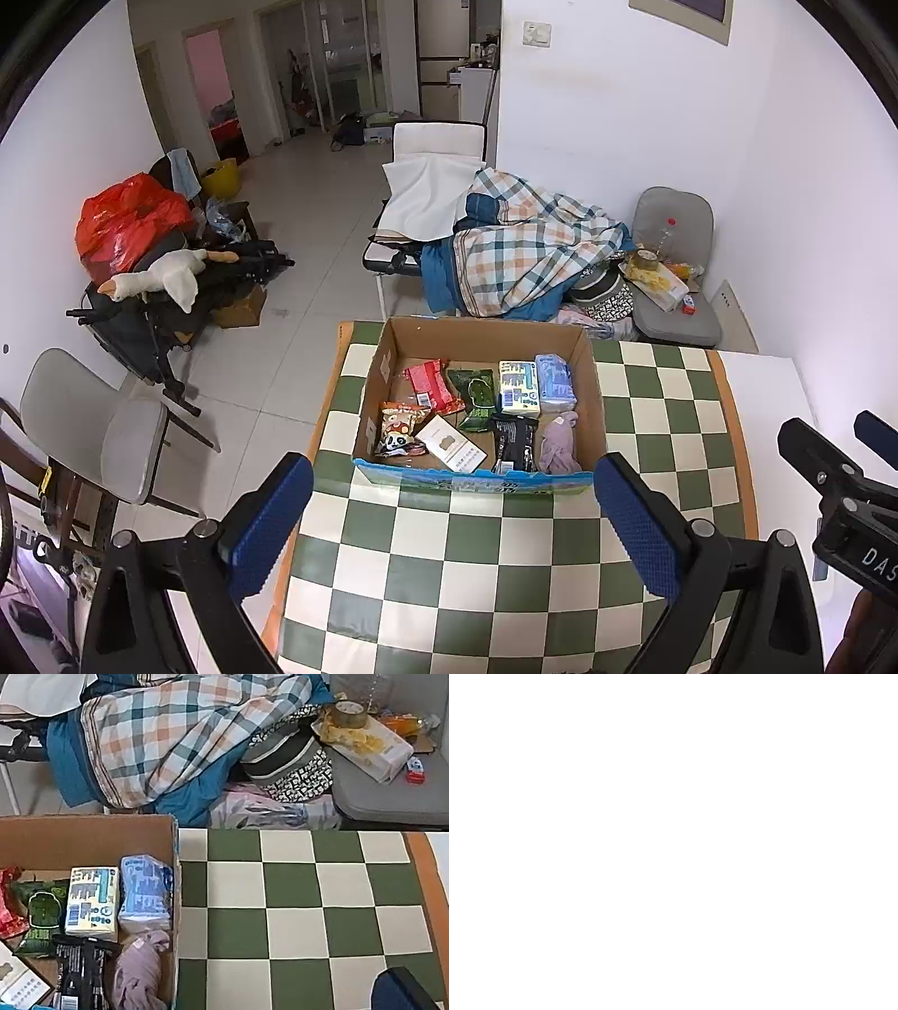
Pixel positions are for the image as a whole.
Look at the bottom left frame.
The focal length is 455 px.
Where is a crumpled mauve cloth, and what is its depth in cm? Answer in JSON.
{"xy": [139, 974], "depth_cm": 49.3}
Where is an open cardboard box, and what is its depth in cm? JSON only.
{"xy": [46, 835], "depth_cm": 58.4}
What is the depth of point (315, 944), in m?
0.568
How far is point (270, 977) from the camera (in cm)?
54.2
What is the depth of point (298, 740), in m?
1.182
